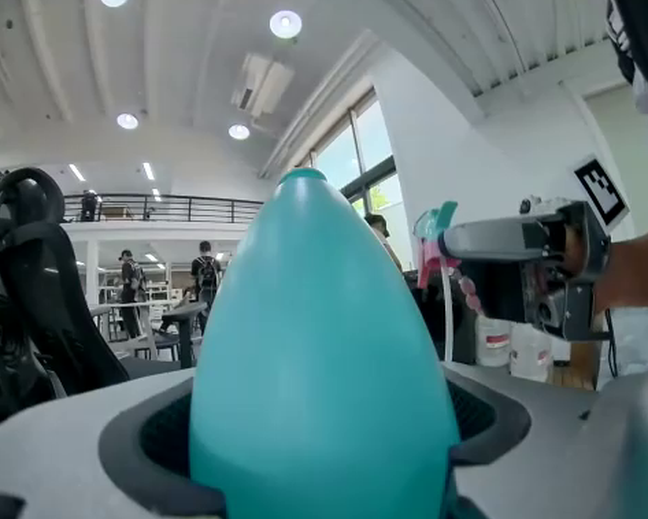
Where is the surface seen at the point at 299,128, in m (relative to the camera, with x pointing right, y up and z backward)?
(-0.576, 3.099, -4.397)

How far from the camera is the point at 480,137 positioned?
1.775 meters

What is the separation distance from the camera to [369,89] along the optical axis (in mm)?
3349

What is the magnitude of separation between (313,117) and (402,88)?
2.287 metres

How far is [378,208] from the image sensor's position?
3493 millimetres

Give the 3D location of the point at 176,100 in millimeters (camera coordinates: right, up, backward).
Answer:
(-3431, 3747, -3530)

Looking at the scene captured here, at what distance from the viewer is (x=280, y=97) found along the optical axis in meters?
3.920

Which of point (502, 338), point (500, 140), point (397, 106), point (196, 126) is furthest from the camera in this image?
point (196, 126)

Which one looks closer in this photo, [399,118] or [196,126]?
[399,118]

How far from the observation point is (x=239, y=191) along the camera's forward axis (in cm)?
541.1

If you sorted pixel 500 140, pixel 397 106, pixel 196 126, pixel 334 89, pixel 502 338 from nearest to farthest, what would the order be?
pixel 502 338 < pixel 500 140 < pixel 397 106 < pixel 334 89 < pixel 196 126

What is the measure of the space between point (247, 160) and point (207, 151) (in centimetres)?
114.4

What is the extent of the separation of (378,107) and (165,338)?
4584mm

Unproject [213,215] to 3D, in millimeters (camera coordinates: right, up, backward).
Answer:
(-2876, 1156, -4951)

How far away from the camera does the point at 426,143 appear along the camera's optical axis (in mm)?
2338

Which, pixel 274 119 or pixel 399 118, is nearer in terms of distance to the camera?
pixel 399 118

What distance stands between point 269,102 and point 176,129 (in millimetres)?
2702

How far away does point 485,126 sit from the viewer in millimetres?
1700

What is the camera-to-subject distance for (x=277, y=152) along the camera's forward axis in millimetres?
5079

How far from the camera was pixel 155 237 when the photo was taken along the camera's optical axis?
13.031 feet

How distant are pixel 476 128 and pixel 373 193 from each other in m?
1.983

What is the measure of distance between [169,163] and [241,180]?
199.0cm
